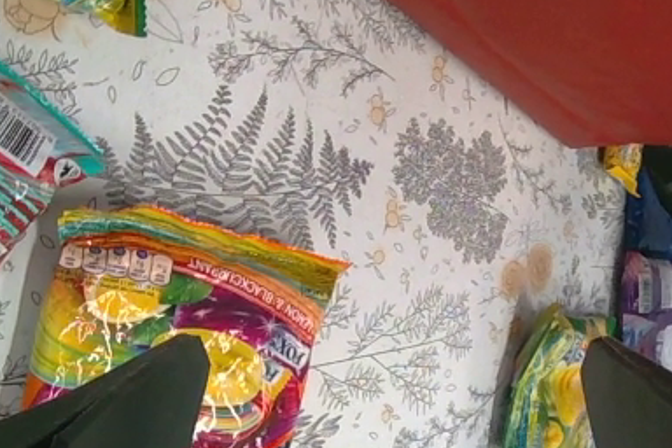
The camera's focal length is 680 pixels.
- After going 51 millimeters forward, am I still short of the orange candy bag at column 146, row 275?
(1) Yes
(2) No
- 1
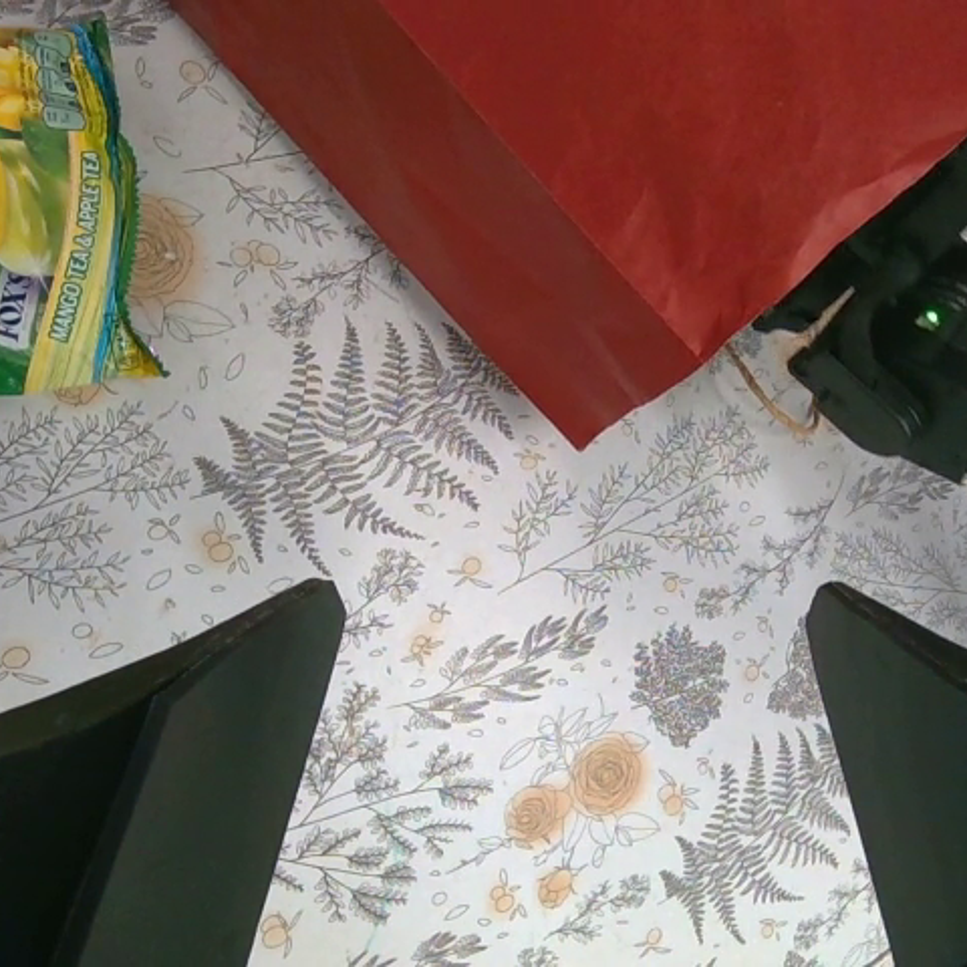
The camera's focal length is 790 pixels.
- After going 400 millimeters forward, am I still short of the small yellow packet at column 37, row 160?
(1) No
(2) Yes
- 1
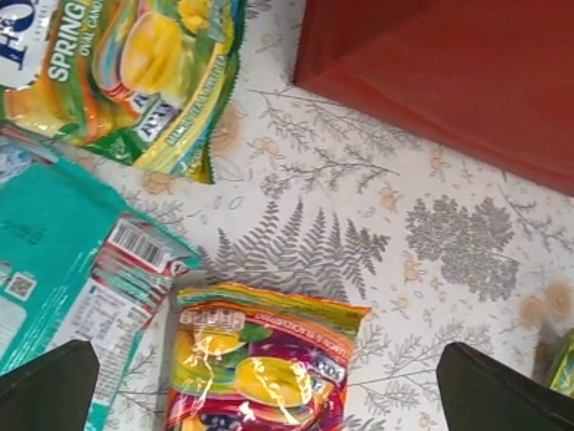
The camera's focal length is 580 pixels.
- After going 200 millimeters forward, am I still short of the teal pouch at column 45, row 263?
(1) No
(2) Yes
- 1
